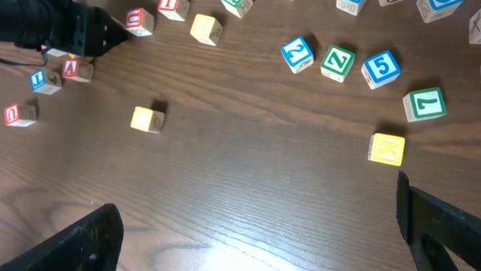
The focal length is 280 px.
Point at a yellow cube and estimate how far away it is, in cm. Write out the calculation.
Location: (386, 144)
Endpoints: (370, 146), (402, 152)
Apparent size = sqrt((402 - 370)^2 + (152 - 146)^2) = 33 px
Actual size: about 3.3 cm
Distance from the camera = focal length * actual size / apparent size = 280 * 3.3 / 33 = 28.0 cm
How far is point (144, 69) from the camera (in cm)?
42.9
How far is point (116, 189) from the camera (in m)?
0.41
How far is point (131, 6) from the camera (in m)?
0.45
